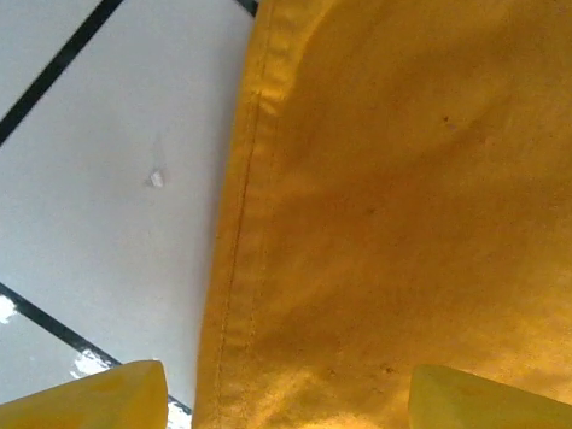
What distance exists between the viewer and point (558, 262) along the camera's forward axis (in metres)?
0.139

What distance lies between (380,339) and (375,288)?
0.015 metres

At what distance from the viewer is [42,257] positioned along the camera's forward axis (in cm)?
12.5

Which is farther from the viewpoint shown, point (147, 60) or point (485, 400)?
point (147, 60)

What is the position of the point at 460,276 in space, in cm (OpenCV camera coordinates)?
(5.0, 1.8, 13.8)

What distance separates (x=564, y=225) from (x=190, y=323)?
112mm

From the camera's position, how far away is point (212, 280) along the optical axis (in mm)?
131

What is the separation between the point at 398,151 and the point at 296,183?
0.030 m

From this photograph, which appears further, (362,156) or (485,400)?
(362,156)

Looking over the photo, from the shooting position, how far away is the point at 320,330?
13.4 centimetres

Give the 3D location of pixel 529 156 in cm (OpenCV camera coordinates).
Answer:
(6.9, -1.7, 13.6)

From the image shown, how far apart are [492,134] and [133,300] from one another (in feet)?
0.362

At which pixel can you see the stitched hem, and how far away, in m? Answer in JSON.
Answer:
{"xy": [241, 223], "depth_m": 0.130}

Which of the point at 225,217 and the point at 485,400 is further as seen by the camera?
the point at 225,217

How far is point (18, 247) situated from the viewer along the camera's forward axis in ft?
0.404

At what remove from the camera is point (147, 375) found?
83 mm

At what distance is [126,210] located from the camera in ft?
0.415

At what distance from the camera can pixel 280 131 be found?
0.128m
